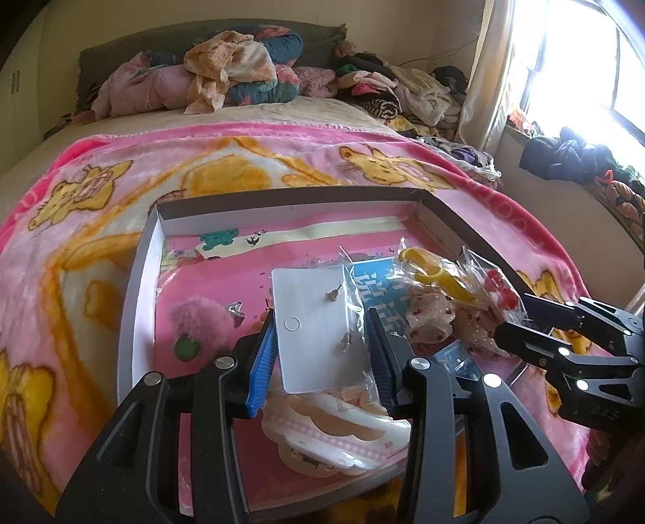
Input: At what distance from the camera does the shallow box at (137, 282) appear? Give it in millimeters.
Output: 128
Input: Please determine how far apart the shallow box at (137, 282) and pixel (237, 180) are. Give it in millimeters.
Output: 214
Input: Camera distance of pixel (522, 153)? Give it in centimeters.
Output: 114.3
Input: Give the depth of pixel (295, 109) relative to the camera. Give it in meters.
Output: 0.851
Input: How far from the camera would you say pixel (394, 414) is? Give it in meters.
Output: 0.064
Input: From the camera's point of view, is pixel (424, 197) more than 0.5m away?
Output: Nope.
